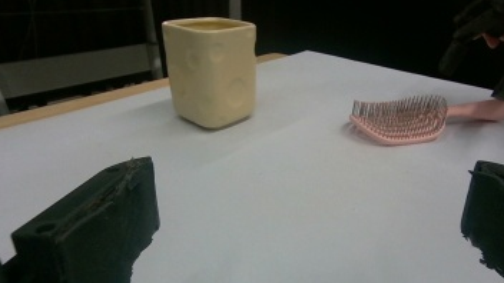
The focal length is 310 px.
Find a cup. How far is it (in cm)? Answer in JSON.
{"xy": [209, 42], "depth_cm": 30.4}
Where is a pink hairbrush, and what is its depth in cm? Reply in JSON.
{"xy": [405, 120], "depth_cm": 37.7}
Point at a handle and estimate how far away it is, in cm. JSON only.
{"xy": [488, 110], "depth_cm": 40.7}
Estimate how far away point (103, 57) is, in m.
1.609
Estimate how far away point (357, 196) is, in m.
0.270
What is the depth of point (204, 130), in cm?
36.2
